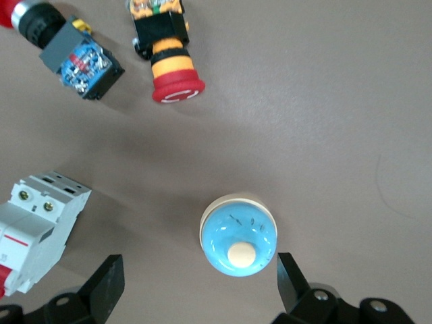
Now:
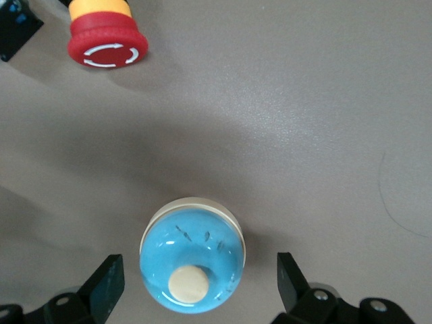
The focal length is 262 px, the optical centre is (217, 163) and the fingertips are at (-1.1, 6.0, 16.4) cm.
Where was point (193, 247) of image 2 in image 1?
[243, 229]
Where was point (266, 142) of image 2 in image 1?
[290, 151]
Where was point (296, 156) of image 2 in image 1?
[313, 160]
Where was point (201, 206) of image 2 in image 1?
[245, 200]
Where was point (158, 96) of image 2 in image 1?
[210, 119]
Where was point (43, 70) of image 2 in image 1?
[124, 104]
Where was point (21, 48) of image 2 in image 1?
[109, 90]
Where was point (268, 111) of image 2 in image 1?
[291, 128]
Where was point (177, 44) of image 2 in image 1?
[223, 81]
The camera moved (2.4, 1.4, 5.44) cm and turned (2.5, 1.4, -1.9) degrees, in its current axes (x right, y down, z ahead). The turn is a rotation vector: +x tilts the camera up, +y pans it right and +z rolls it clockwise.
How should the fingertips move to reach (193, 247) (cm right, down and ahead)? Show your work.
Match in image 1: (243, 229)
Lens distortion: small
Without the rotation = (243, 229) rotated by (-2.5, -1.4, 1.9) degrees = (234, 242)
Parallax in x = 234 - 193 = 41 px
Pixels from centre = 234 - 217 = 17 px
Depth = (focal length · move right - pixels from centre · move ahead) / parallax = (262 · 2.4 - 17 · 5.44) / 41 = (628.8 - 92.48) / 41 = 536.32 / 41 = 13.1 cm
Right of the camera = (x - centre x) · depth / focal length = (193 - 217) · 13.1 / 262 = -1.2 cm
Down from the camera = (y - centre y) · depth / focal length = (247 - 163) · 13.1 / 262 = 4.2 cm
From the fingertips = (right, down, depth) - fingertips = (-1.2, 4.2, 13.1) - (-1.1, 6.0, 16.4) = (-0.1, -1.8, -3.3) cm
Would the fingertips close on that exact spot? no
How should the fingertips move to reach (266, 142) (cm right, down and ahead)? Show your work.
Match in image 1: (290, 151)
Lens distortion: small
Without the rotation = (290, 151) rotated by (-2.5, -1.4, 1.9) degrees = (283, 165)
Parallax in y = 165 - 142 = 23 px
Pixels from centre = 165 - 163 = 2 px
Depth = (focal length · move down - pixels from centre · move ahead) / parallax = (262 · 1.4 - 2 · 5.44) / 23 = (366.8 - 10.88) / 23 = 355.92 / 23 = 15.5 cm
Right of the camera = (x - centre x) · depth / focal length = (266 - 217) · 15.5 / 262 = 2.9 cm
Down from the camera = (y - centre y) · depth / focal length = (142 - 163) · 15.5 / 262 = -1.2 cm
From the fingertips = (right, down, depth) - fingertips = (2.9, -1.2, 15.5) - (-1.1, 6.0, 16.4) = (4.0, -7.2, -0.9) cm
Would the fingertips close on that exact spot? no
